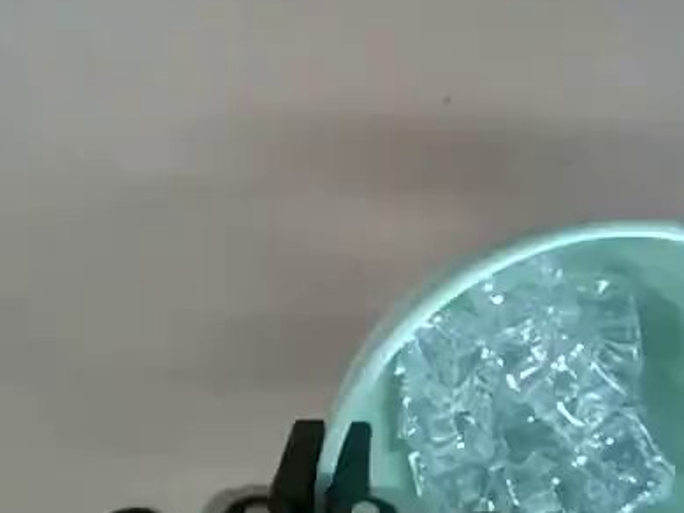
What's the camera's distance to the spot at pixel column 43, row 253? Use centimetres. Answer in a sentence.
Measured from the camera, the spot at pixel column 43, row 253 is 28.0cm away.
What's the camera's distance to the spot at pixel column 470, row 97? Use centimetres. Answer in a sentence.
Measured from the camera, the spot at pixel column 470, row 97 is 27.5cm away.
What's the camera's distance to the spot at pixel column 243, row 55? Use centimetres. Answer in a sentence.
Measured from the camera, the spot at pixel column 243, row 55 is 26.6cm away.
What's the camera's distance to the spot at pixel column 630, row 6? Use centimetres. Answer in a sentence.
Measured from the camera, the spot at pixel column 630, row 6 is 27.0cm away.
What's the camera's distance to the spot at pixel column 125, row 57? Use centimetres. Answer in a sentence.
Measured from the camera, the spot at pixel column 125, row 57 is 26.4cm away.
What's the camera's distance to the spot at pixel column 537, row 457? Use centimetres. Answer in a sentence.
Measured from the camera, the spot at pixel column 537, row 457 is 19.2cm away.
